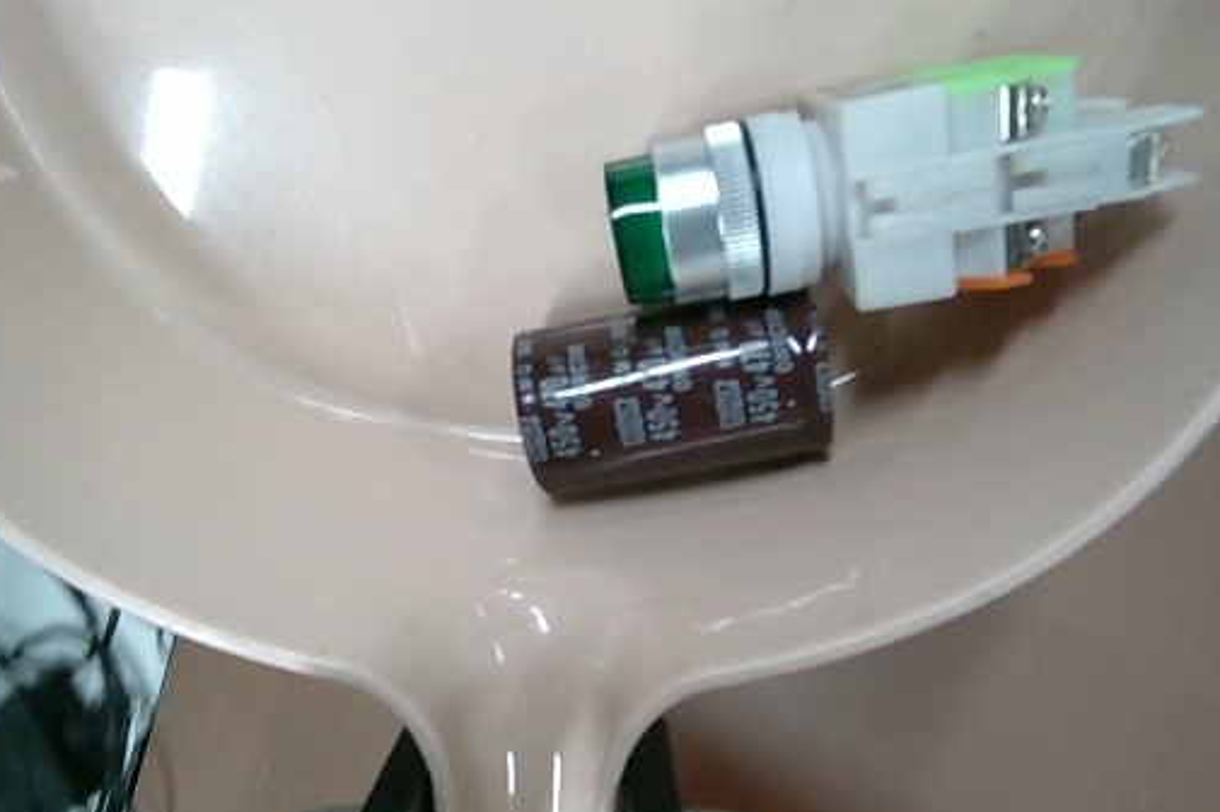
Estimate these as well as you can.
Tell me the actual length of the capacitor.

2.2 in

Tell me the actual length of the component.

3.3 in

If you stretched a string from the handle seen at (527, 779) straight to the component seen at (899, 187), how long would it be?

4.1 in

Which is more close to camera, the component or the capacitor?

The component

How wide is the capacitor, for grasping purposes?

1.2 in

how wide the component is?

1.3 in

